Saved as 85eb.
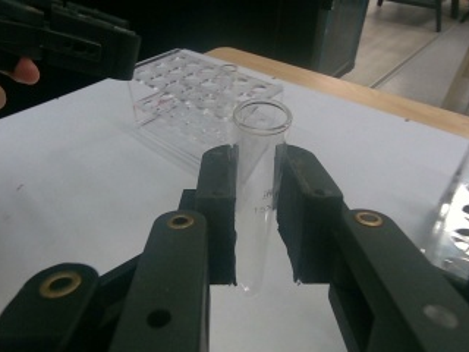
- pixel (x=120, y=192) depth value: 302 mm
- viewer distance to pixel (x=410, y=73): 2144 mm
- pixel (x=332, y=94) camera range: 490 mm
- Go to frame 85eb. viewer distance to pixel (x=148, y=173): 323 mm
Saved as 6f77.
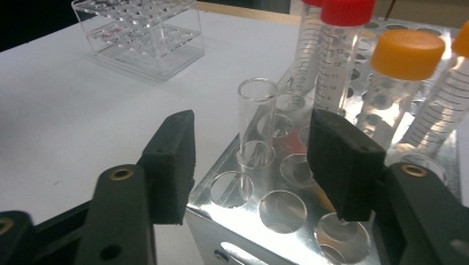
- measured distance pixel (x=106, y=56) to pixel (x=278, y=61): 254 mm
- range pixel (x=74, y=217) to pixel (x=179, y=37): 303 mm
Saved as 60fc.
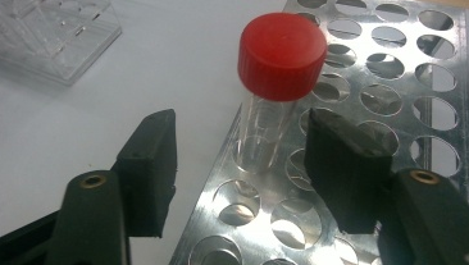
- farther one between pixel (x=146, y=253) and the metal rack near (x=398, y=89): Pixel (x=146, y=253)
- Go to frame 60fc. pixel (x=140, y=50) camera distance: 262 mm
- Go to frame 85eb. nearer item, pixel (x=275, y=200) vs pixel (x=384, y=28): Pixel (x=275, y=200)
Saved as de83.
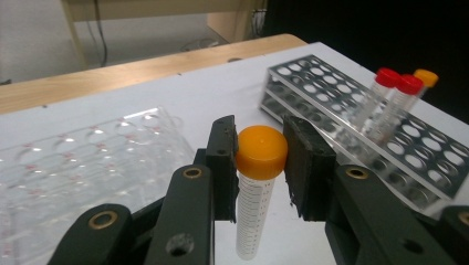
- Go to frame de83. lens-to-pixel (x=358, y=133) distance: 262 mm
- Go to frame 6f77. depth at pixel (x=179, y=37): 328 mm
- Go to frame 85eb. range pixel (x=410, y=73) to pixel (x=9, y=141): 2386 mm
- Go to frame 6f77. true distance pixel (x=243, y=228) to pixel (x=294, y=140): 54 mm
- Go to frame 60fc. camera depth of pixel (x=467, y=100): 133 mm
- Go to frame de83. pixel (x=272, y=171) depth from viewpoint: 94 mm
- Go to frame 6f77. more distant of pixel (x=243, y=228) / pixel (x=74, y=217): Pixel (x=243, y=228)
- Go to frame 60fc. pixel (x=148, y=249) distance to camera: 168 mm
